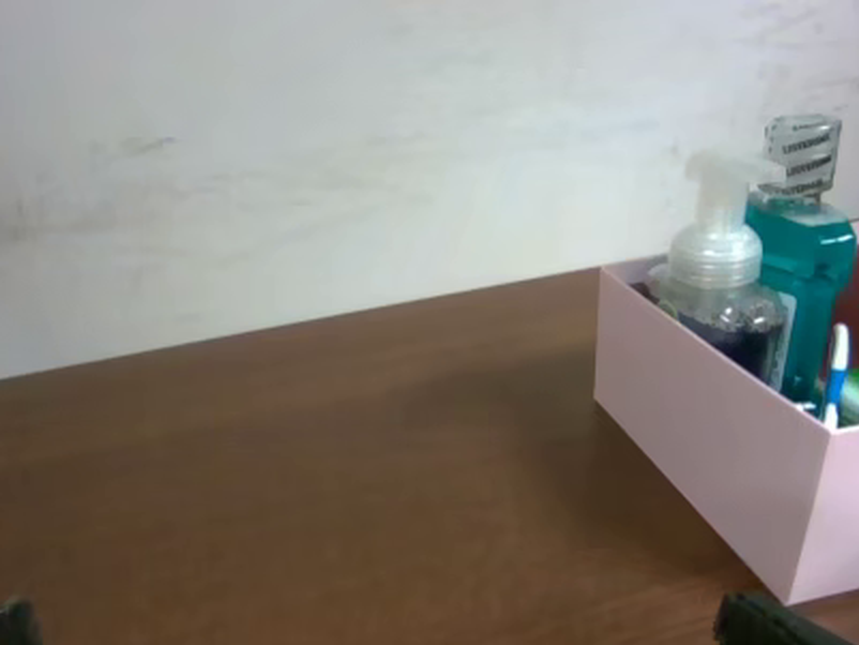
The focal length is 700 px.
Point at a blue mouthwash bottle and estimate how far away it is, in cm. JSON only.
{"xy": [806, 234], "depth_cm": 33.5}
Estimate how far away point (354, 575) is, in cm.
34.4
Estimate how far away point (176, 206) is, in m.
0.57
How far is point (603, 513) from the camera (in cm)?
36.2
